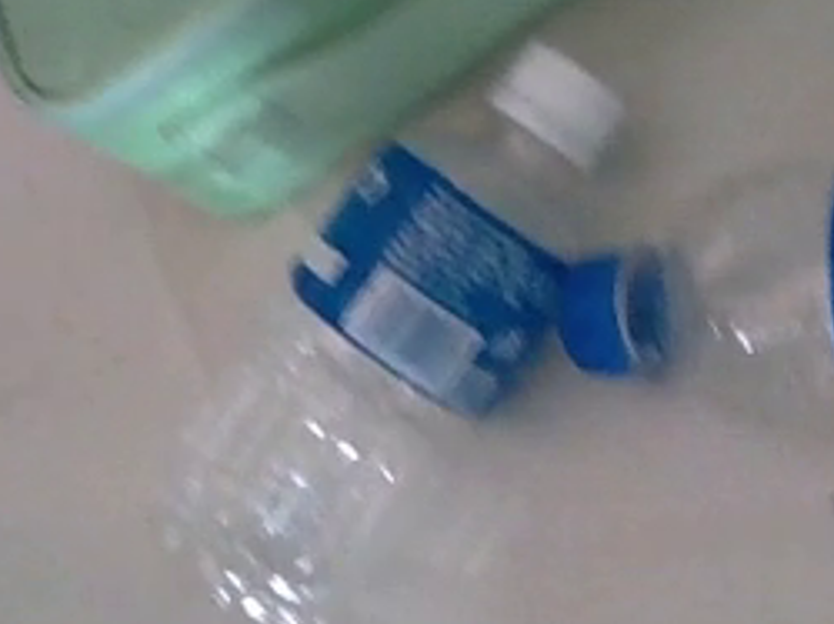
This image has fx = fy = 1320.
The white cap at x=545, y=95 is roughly two centimetres across.
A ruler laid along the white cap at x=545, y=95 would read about three centimetres.
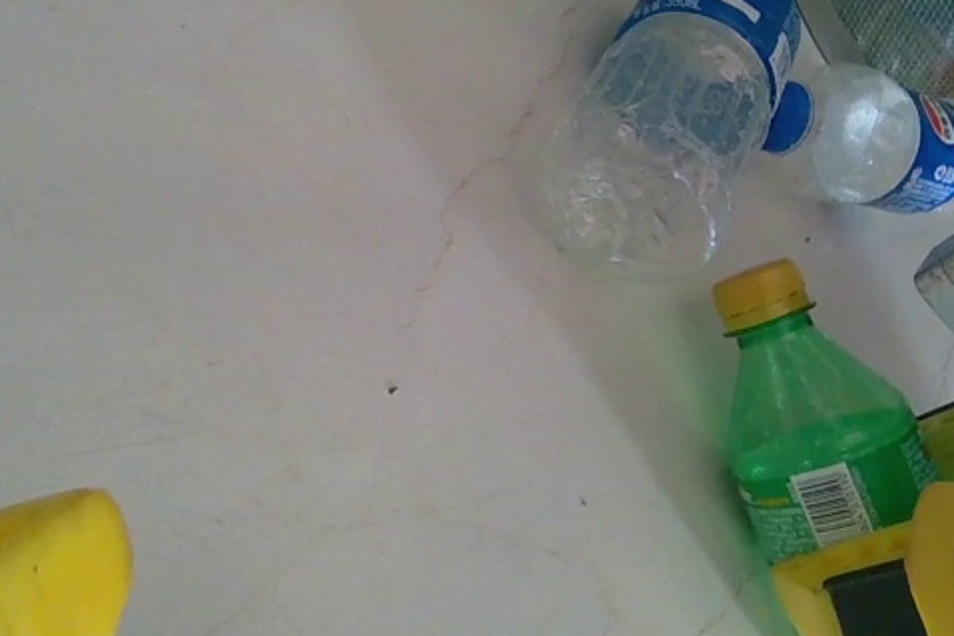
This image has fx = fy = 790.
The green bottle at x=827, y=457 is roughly five centimetres across.
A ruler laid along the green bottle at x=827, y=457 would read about eight centimetres.
